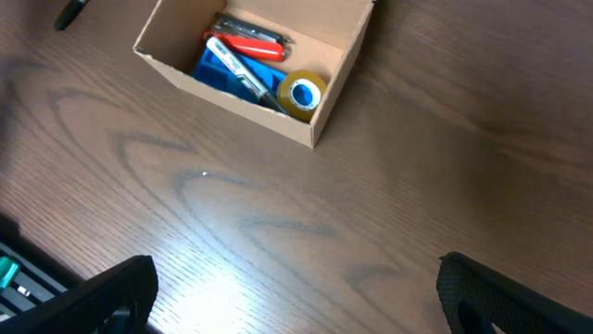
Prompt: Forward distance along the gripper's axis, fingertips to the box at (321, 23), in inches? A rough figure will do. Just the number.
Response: 12

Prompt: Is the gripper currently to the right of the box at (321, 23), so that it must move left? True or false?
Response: False

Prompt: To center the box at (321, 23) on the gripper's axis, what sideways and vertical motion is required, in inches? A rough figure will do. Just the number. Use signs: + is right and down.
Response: 1, -3

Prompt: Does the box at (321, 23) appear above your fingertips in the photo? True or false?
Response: True

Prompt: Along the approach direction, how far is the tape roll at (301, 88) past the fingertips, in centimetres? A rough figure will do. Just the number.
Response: 27

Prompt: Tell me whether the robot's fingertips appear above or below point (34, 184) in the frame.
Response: Below

